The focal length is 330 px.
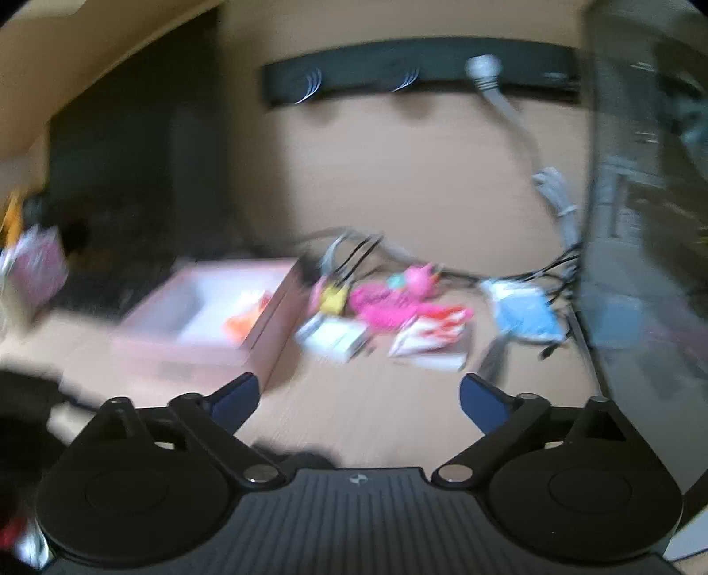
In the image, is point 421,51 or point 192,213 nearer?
point 421,51

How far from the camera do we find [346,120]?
0.458 meters

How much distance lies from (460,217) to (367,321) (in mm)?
211

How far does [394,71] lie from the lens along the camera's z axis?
1.225 feet

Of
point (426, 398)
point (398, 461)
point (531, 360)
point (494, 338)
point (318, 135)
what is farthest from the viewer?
point (318, 135)

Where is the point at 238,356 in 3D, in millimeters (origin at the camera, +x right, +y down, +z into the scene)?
(-113, 53, 295)

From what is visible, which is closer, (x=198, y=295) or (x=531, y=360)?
(x=531, y=360)

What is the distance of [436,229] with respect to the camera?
48.6 centimetres

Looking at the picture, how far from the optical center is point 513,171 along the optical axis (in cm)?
40.6

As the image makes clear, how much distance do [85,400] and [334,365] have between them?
1.056ft

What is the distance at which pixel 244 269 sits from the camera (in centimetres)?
46.8

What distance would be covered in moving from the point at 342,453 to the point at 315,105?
19.22 inches

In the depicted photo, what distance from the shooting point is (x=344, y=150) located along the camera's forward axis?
48.2 cm

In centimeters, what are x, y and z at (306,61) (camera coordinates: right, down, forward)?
(-8.1, -37.5, 41.7)

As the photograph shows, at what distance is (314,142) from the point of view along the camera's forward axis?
1.612 feet

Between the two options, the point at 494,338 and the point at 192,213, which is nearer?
the point at 494,338

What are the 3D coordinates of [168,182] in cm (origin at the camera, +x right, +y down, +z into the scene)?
(-32.5, -20.1, 47.5)

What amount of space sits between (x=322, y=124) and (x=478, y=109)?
0.792 feet

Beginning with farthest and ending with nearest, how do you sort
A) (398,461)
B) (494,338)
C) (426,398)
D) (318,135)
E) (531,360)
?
(318,135), (494,338), (531,360), (426,398), (398,461)

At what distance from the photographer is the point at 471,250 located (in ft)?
1.573

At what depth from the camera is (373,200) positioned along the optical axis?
0.501 m

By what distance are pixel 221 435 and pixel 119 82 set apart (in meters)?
0.762

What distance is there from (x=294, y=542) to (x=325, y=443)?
23.7 cm
